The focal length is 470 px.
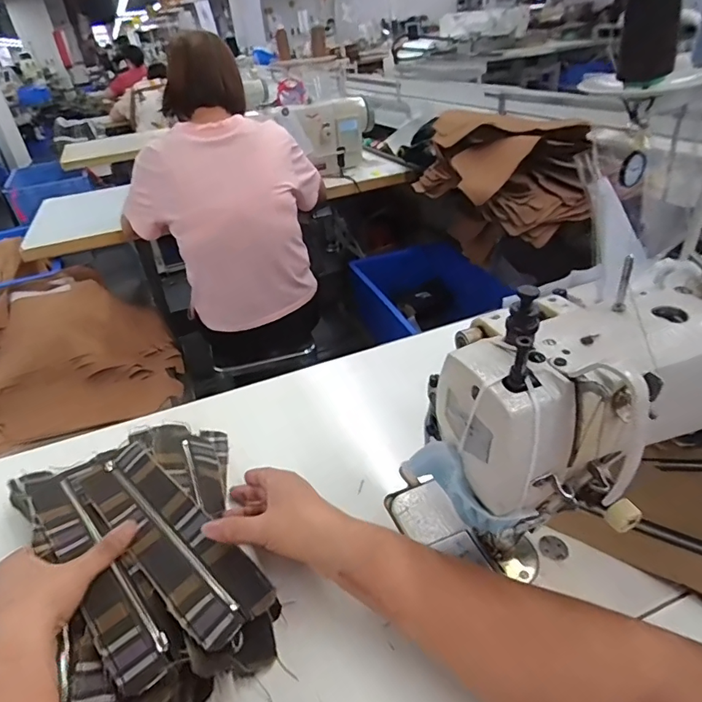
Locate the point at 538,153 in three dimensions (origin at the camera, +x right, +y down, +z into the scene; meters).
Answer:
(0.410, -0.437, 1.045)

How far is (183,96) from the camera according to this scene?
41.97 inches

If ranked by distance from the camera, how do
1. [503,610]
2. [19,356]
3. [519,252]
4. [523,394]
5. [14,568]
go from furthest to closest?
[519,252]
[19,356]
[14,568]
[503,610]
[523,394]

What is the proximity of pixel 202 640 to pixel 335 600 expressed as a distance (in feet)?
0.354

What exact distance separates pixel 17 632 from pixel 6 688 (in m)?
0.038

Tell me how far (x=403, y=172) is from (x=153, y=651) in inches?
56.63

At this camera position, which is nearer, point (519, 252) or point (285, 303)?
point (285, 303)

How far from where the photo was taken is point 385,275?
5.384 ft

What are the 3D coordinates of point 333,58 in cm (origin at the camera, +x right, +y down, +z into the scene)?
(-6.3, -104.4, 163.7)

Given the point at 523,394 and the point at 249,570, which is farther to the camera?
the point at 249,570

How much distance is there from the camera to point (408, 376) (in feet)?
2.199

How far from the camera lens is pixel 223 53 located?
41.62 inches

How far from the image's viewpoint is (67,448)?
571 mm

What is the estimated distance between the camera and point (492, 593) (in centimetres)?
32.3

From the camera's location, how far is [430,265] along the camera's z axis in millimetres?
1576

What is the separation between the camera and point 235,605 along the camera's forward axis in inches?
14.65

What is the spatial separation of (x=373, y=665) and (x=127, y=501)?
27.2 cm

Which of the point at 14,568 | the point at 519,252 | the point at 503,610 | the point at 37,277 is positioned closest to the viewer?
the point at 503,610

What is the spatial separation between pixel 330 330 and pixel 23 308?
123.1cm

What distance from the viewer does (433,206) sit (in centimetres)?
148.0

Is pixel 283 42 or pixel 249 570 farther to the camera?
pixel 283 42

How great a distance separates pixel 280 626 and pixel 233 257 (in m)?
0.867

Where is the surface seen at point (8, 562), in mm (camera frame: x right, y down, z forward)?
(-274, 168, 364)
